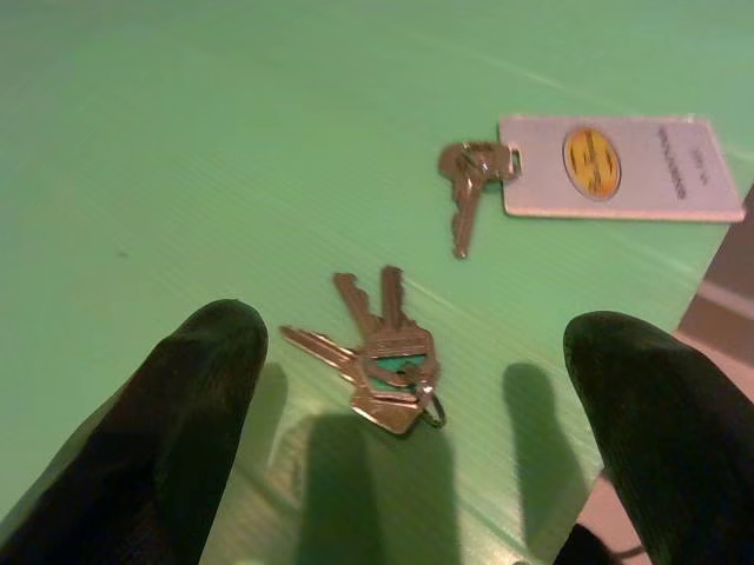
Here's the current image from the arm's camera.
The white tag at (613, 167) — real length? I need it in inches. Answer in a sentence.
Judging from the image, the white tag at (613, 167) is about 3.2 in long.

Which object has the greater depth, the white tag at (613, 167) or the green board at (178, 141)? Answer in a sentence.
From the camera's viewpoint, the farther of the white tag at (613, 167) and the green board at (178, 141) is the green board.

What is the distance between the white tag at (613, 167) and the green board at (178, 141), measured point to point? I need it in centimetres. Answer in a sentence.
The distance separating the white tag at (613, 167) and the green board at (178, 141) is roughly 19.5 cm.

